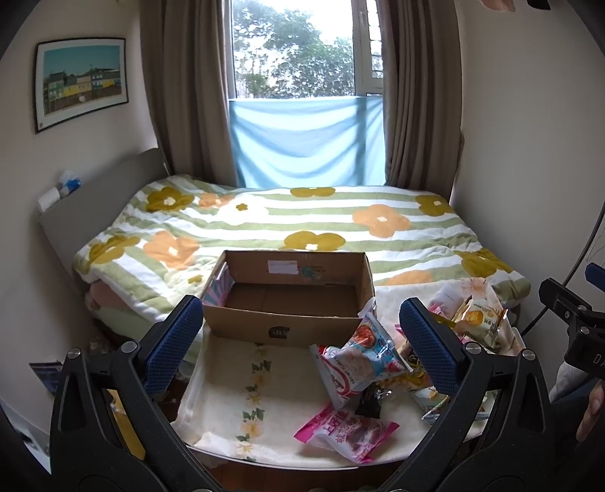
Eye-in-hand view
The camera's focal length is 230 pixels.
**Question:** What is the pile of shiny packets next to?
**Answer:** The packets are next to the open cardboard box.

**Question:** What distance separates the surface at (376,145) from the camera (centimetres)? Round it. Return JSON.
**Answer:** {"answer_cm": 155}

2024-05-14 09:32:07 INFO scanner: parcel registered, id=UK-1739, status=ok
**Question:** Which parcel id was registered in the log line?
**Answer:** UK-1739

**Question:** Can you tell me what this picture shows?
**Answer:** It shows a bedroom with a flowery striped bed by a curtained window, and in front of it a cloth-covered table holding an open cardboard box and a pile of colourful snack packets, with black robot grippers in the foreground.

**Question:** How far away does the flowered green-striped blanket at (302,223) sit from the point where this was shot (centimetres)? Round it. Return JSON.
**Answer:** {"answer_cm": 113}

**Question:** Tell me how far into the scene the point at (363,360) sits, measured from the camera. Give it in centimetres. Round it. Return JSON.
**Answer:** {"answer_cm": 28}

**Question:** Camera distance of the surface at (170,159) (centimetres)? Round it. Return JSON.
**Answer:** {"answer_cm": 148}

